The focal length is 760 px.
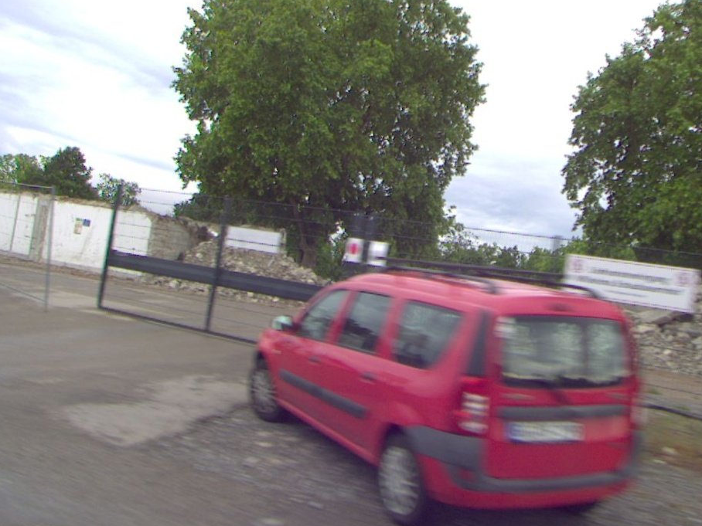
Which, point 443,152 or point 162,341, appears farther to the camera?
point 443,152

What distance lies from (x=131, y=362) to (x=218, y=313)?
208 inches

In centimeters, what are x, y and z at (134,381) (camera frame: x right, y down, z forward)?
(-244, 129, 880)

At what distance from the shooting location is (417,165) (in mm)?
52860

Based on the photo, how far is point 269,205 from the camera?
2269 inches

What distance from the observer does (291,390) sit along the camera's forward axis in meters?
6.92

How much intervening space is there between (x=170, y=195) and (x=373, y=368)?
8.21m

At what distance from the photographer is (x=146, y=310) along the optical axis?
14.1m

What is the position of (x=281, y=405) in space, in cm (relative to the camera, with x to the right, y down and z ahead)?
(-67, 134, 744)

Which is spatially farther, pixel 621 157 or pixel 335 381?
pixel 621 157

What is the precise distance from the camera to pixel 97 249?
29643mm

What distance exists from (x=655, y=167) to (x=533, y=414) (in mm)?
36873

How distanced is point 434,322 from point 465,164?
49.5 meters

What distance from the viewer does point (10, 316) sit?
12.3m

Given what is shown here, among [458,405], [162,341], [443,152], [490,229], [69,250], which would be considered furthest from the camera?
[443,152]

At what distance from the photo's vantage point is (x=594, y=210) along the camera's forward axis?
1691 inches

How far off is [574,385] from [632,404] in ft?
2.23

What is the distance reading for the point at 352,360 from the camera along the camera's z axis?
582 centimetres

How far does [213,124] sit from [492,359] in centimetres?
4640

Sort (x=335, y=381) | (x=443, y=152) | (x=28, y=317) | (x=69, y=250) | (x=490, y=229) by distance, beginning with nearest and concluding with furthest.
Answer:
(x=335, y=381)
(x=490, y=229)
(x=28, y=317)
(x=69, y=250)
(x=443, y=152)

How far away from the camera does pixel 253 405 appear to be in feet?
26.7

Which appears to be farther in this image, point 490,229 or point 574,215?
point 574,215

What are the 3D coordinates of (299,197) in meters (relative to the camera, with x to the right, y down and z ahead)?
(-3.54, -4.39, 53.86)
